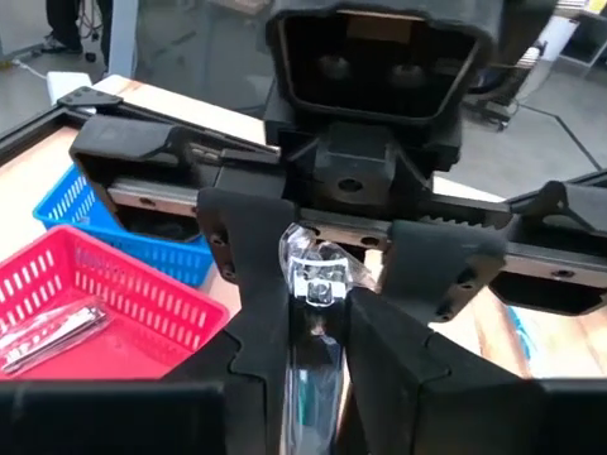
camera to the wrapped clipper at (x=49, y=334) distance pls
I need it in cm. Roughly 28.0 cm.
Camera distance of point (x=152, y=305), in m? Around 0.303 m.
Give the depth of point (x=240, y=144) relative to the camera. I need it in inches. It's about 21.5 in away.
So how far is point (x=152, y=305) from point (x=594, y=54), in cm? I get 708.6 cm.
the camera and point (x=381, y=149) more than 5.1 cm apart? yes
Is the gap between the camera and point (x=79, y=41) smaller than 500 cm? yes
